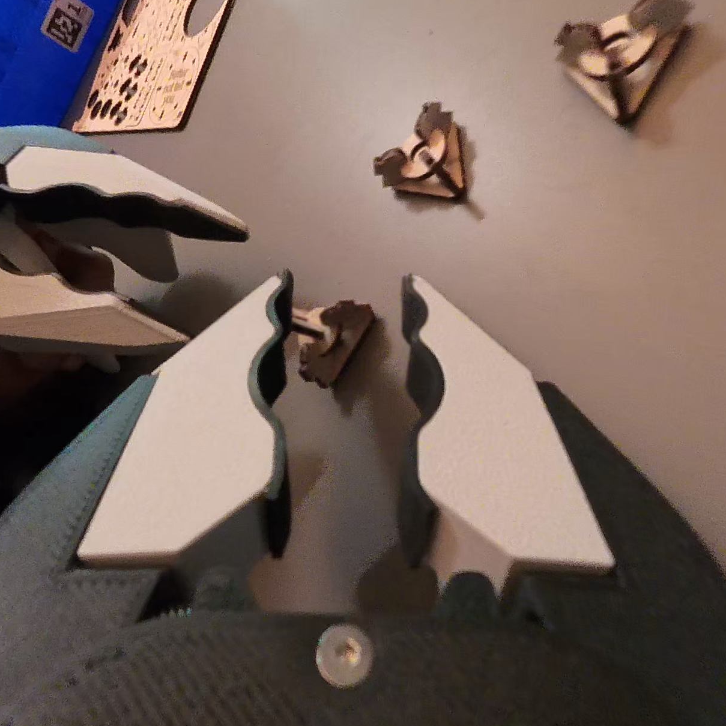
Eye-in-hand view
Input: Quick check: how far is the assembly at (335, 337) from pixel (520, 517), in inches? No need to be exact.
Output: 4
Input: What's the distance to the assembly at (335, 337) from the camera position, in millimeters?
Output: 160
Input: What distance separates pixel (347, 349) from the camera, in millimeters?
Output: 162
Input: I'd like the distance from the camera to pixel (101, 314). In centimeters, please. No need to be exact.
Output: 14
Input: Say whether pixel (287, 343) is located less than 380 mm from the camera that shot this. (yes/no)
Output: Yes.
